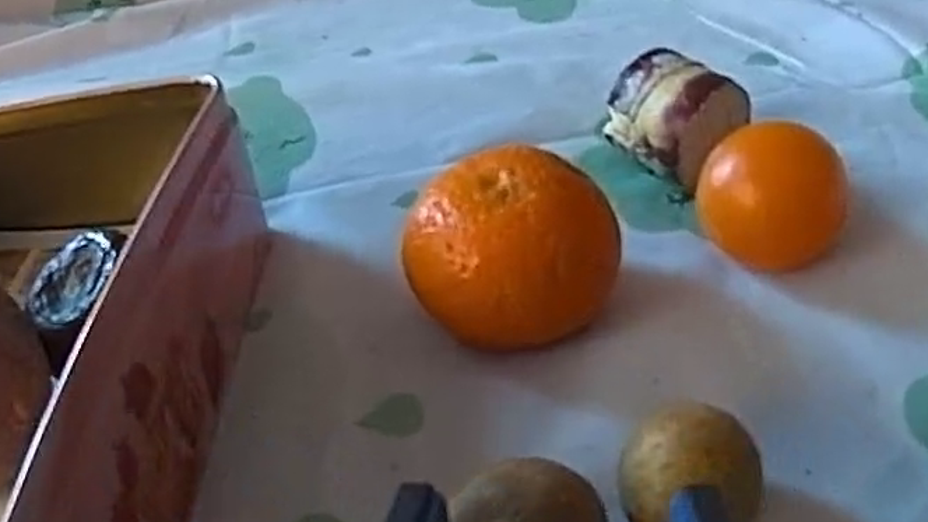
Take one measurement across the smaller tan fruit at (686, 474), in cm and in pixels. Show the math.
Physical span ≈ 2.4 cm
Endpoints: (619, 490), (760, 458)
Apparent span = √((760 − 619)² + (490 − 458)²) = 145 px
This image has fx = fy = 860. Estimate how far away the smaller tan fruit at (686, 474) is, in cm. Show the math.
Depth = focal length × physical span / apparent span = 860 × 2.4 / 145 = 14.2 cm
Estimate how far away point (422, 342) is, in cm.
18.8
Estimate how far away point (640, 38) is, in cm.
30.6
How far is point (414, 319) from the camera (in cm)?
19.4
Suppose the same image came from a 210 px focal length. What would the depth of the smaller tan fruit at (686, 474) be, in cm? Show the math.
Depth = focal length × physical span / apparent span = 210 × 2.4 / 145 = 3.5 cm
